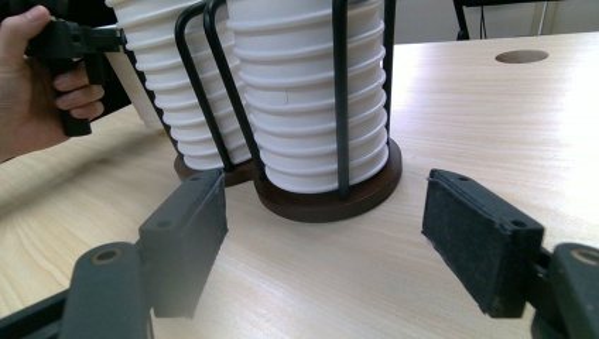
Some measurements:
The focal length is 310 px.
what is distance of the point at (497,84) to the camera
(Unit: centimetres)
30.2 cm
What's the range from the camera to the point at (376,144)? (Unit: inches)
7.4 in
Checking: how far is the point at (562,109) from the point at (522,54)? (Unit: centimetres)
15.2 cm
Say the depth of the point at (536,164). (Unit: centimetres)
19.4 cm
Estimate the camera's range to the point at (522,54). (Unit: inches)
13.9 in
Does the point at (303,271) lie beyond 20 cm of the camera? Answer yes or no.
no
